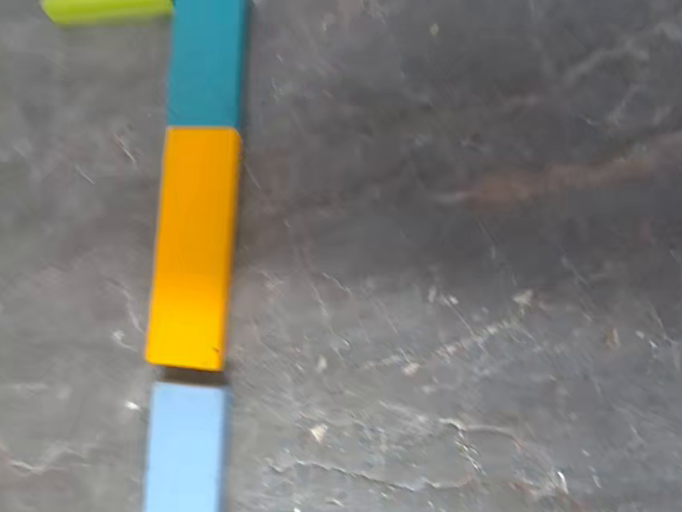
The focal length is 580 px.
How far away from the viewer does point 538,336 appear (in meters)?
0.237

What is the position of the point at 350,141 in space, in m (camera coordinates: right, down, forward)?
(0.002, -0.044, 0.246)

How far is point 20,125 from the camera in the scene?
0.244 meters

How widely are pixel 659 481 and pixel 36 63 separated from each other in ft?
0.958

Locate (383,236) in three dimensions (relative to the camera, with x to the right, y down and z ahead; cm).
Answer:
(1.4, -0.8, 24.1)

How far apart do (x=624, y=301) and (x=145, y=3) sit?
21.7cm

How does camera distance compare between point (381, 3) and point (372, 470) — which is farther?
point (381, 3)

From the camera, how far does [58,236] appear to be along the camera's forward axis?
0.783ft

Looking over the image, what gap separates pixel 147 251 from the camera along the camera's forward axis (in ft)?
0.783

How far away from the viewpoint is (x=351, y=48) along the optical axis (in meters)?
0.250

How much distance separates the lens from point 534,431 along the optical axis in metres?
0.233

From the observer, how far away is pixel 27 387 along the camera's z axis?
0.230 meters

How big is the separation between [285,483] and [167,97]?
0.159 meters

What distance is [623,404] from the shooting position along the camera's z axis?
0.235 m

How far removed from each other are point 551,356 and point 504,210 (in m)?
0.052

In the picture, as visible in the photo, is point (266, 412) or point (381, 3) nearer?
point (266, 412)

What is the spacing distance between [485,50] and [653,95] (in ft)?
0.196

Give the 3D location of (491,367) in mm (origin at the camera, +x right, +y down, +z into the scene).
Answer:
(52, 38, 236)

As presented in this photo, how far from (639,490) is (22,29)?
1.003 ft

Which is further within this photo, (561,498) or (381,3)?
(381,3)

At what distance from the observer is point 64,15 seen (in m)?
0.243
